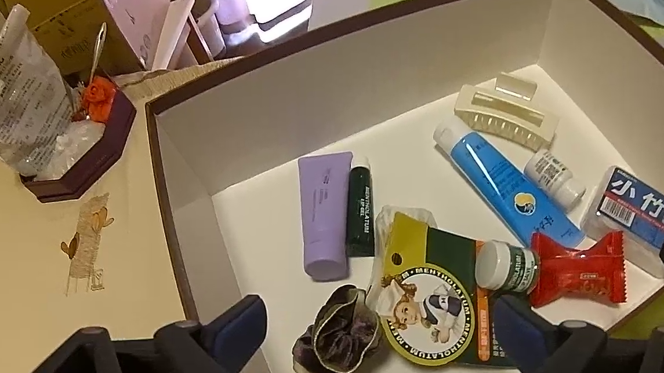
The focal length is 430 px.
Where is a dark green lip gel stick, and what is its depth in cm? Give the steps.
Pixel: (361, 214)
Edges: (360, 165), (360, 257)
Size in the image = 257 - 165 = 92 px
Actual size ≈ 7.2 cm
Distance = focal length * actual size / size in the image = 430 * 7.2 / 92 = 33.7 cm
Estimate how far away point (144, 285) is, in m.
0.602
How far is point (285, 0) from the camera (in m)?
1.539
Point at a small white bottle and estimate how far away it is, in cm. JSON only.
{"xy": [554, 176], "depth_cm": 30.5}
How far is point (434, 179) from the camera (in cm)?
34.0
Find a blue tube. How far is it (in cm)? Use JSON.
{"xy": [505, 190], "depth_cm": 31.1}
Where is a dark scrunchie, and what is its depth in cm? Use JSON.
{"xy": [338, 338], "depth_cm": 23.4}
